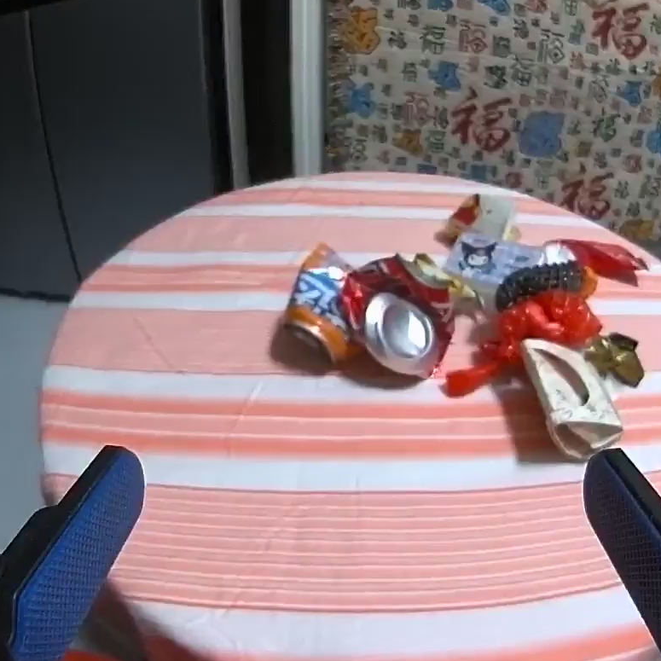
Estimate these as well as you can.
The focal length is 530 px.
<question>Is the crushed red aluminium can seen at (400, 327) wider than 20 cm in width?</question>
<answer>no</answer>
<question>Work out the camera-relative left/right, up/down and forward/back move that takes the crinkled gold foil wrapper seen at (617, 356) to the spot where the crushed red aluminium can seen at (400, 327) is.</question>
<answer>18.6 cm left, 2.8 cm up, 1.7 cm back</answer>
<question>In the photo, is the crinkled gold foil wrapper further right or further left than the crumpled orange-and-blue can seen at (315, 310)?</question>
<answer>right</answer>
<question>I need the crushed red aluminium can seen at (400, 327) at the flattened beige paper carton seen at (571, 403). Do I move it left or right in the picture?</question>
<answer>right</answer>
